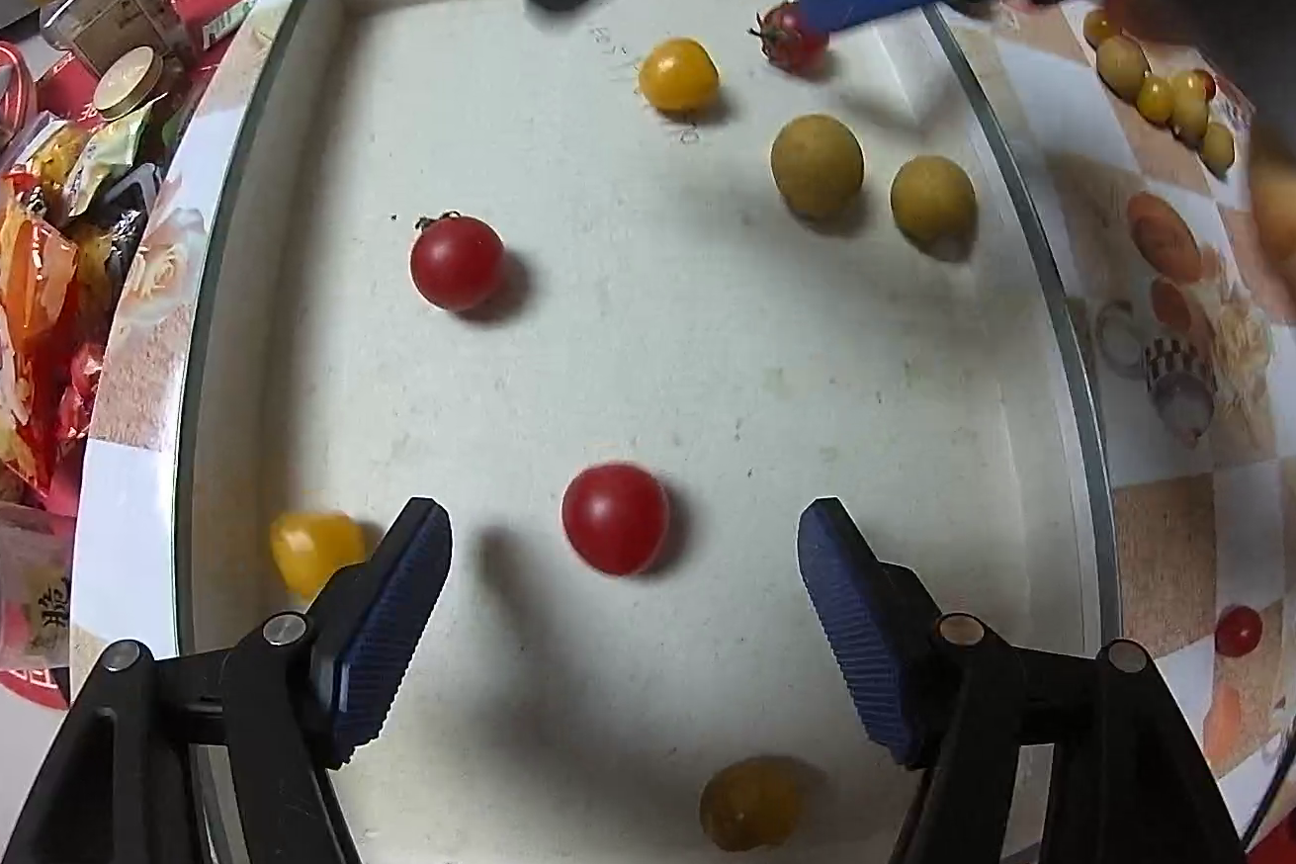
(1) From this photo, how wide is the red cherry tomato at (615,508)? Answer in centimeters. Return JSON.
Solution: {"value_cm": 2.2}
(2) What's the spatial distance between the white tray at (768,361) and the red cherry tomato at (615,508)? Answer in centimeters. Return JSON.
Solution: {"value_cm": 5.6}
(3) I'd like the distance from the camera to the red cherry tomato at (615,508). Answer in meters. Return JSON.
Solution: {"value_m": 0.117}
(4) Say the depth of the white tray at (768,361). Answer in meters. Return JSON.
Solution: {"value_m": 0.148}
